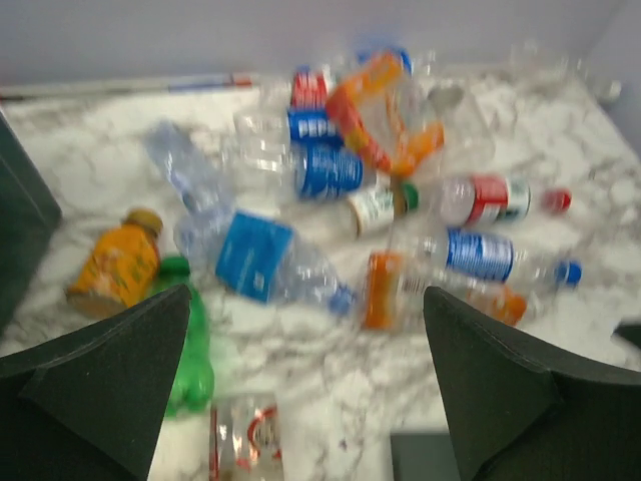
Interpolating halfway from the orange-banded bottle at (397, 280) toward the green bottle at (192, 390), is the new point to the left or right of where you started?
left
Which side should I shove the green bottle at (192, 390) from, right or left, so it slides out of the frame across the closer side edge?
right
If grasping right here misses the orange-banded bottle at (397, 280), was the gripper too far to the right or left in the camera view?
left
